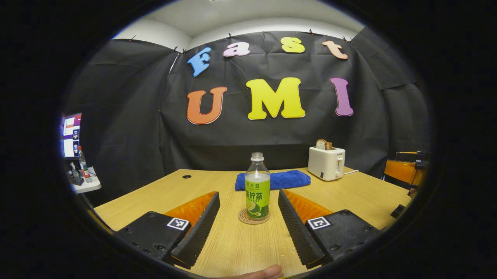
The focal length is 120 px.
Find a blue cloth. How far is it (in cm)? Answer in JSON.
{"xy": [292, 178], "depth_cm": 47.2}
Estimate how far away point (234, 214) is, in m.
0.28
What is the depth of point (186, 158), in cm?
72.3
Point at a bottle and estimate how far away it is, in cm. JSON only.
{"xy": [258, 177], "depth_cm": 23.7}
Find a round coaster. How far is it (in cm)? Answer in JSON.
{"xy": [242, 215], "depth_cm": 26.9}
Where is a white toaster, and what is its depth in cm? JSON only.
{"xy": [327, 160], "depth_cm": 43.6}
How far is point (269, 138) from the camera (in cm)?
64.2
